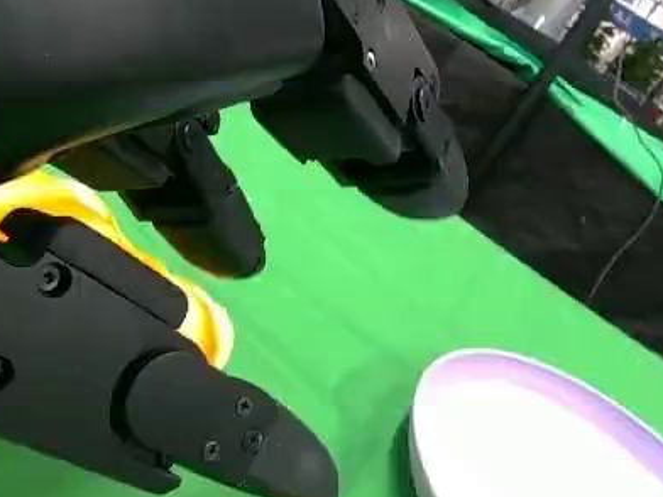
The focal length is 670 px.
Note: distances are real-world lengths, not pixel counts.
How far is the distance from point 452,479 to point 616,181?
769 millimetres

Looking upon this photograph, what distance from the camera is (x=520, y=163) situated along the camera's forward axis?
964 millimetres

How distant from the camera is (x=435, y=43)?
3.078ft

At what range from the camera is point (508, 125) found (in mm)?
932

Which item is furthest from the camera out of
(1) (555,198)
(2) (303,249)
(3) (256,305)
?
(1) (555,198)

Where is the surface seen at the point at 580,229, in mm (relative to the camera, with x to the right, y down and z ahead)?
(362, -28, 965)

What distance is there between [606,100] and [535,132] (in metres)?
0.281

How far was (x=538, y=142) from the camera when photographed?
947mm

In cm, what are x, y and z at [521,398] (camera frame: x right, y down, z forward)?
(9.8, 7.7, 34.3)

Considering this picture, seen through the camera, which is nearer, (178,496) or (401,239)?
(178,496)

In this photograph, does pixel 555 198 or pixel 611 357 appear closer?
pixel 611 357

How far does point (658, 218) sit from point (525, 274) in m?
0.484

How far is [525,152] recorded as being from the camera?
956mm

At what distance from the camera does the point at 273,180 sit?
1.454 ft

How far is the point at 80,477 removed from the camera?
19.4cm

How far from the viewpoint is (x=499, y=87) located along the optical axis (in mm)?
932

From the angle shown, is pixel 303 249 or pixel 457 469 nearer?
pixel 457 469

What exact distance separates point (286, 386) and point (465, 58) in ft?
2.501

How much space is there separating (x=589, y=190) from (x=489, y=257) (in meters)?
0.488

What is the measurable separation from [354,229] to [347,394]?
17.0cm

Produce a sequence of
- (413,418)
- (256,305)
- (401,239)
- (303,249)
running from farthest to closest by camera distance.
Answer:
1. (401,239)
2. (303,249)
3. (256,305)
4. (413,418)

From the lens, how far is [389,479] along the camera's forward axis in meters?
0.259

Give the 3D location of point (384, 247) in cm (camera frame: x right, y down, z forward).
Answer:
(3.5, -0.1, 44.3)
